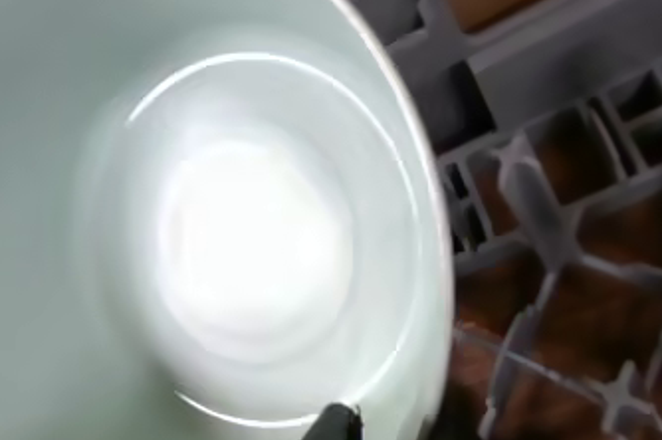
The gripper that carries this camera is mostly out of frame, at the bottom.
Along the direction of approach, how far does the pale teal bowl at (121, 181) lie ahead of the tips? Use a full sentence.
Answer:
The gripper's remaining advance to be level with the pale teal bowl at (121, 181) is 2.5 inches.
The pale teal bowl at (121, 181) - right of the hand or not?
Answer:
No.
